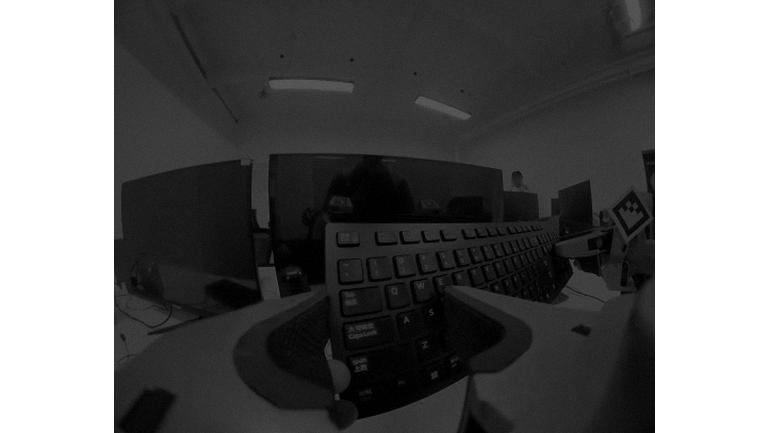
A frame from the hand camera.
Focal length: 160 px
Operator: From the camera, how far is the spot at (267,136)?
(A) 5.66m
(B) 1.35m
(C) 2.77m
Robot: (C) 2.77m
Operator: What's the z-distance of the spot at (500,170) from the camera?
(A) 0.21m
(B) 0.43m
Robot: (B) 0.43m
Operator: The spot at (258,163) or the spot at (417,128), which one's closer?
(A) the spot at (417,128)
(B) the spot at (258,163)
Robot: (B) the spot at (258,163)
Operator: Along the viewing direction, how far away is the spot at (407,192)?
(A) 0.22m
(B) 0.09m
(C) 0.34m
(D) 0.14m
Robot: (C) 0.34m
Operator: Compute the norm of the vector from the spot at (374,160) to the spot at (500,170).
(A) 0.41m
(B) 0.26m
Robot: (A) 0.41m
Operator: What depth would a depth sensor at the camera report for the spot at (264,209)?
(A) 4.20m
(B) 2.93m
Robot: (B) 2.93m
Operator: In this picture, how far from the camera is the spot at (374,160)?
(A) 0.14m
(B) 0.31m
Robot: (B) 0.31m
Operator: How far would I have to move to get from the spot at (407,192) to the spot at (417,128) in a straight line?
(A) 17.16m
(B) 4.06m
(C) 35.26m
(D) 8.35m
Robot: (B) 4.06m
